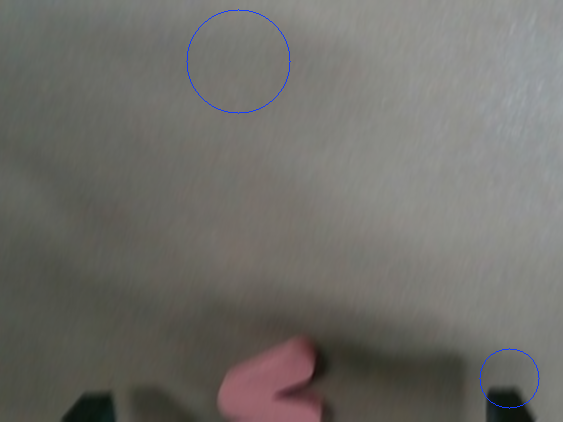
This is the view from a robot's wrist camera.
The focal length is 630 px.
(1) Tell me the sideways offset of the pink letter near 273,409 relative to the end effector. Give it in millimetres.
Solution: Seen from the wrist camera, the pink letter near 273,409 is offset from the fingertips by 6 mm left.
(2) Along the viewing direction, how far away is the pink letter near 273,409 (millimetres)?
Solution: Measured from the camera, the pink letter near 273,409 is 150 mm away.
